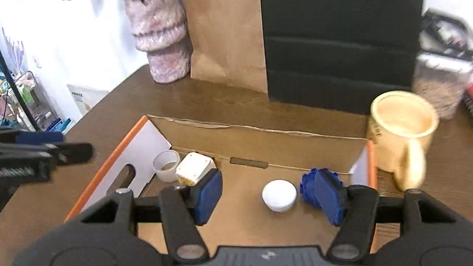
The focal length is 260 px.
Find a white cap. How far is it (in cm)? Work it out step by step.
Pixel: (279, 196)
Opposite edges: (261, 196), (297, 196)
Size in the image = 297 - 261 = 36 px
Real size ≈ 4.4 cm
Distance = focal length * real size / size in the image = 260 * 4.4 / 36 = 31.8 cm
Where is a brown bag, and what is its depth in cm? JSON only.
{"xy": [224, 19], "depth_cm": 49.1}
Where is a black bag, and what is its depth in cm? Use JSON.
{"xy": [341, 12], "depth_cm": 36.3}
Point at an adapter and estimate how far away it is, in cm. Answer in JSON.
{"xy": [194, 167], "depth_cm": 34.3}
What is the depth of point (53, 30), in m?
0.86
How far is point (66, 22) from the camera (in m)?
0.79
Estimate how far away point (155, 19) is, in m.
0.50
